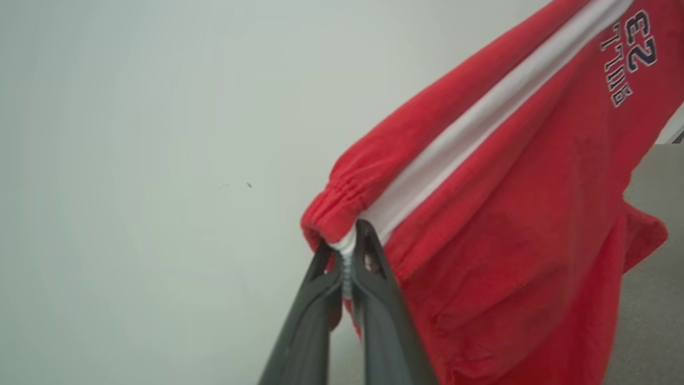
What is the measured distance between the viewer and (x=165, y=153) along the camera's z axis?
0.416m

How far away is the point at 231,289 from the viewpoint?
47.0 cm

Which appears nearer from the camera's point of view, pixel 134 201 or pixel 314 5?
pixel 134 201

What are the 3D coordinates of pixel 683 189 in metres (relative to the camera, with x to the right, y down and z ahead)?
(0.491, -0.006, 0.451)

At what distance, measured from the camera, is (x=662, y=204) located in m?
0.441

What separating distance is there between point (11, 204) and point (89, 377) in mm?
239

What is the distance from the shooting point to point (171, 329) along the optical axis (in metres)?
0.441

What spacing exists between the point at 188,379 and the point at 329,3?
572 millimetres

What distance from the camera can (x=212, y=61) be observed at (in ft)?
1.387

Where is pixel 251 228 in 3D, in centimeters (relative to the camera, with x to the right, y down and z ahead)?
(-13.0, 5.3, 47.1)

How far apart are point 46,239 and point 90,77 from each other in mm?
198

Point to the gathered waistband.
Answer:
[342,215]

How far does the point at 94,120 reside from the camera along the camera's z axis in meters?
0.384

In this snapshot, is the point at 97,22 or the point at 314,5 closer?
the point at 97,22

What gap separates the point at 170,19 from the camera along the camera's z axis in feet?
1.323

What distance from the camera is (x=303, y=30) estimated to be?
0.461 meters

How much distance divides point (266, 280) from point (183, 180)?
0.184 m
